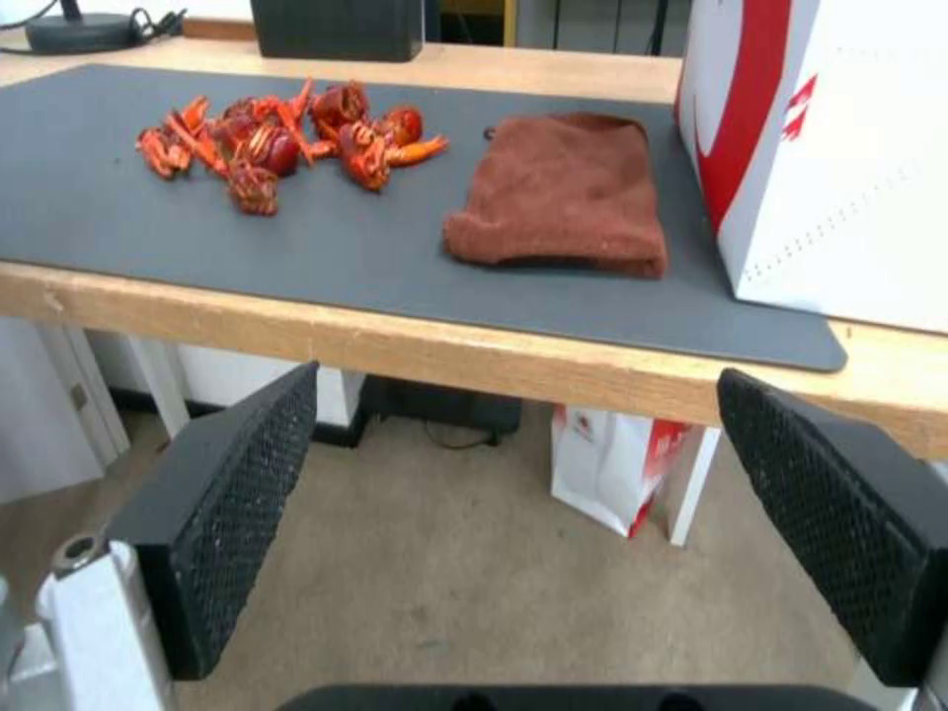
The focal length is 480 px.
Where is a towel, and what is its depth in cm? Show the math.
Position in the image: (564, 197)
Opposite edges: (471, 183), (657, 198)
Apparent size = sqrt((657 - 471)^2 + (198 - 183)^2) = 187 px
Actual size ≈ 12.9 cm
Depth = focal length * actual size / apparent size = 480 * 12.9 / 187 = 33.1 cm
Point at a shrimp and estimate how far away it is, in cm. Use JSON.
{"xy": [276, 139], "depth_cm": 37.4}
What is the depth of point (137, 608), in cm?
6.4
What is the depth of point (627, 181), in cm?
34.1
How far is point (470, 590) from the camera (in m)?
1.070
